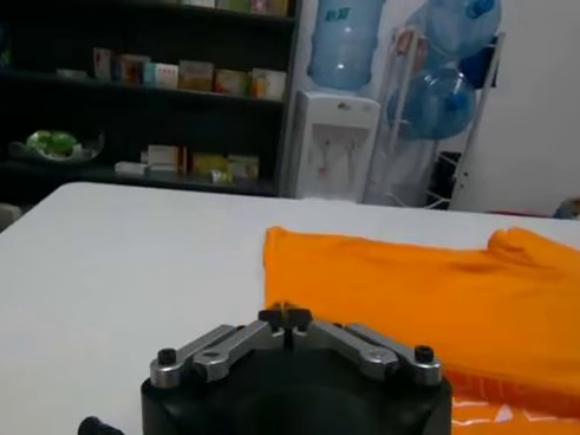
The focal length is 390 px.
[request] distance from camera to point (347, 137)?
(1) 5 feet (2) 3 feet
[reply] (1) 5 feet
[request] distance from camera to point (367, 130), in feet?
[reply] 5 feet.
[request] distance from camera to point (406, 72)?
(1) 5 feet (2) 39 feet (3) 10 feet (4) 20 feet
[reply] (1) 5 feet
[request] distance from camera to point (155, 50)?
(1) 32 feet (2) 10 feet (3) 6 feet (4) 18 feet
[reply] (3) 6 feet
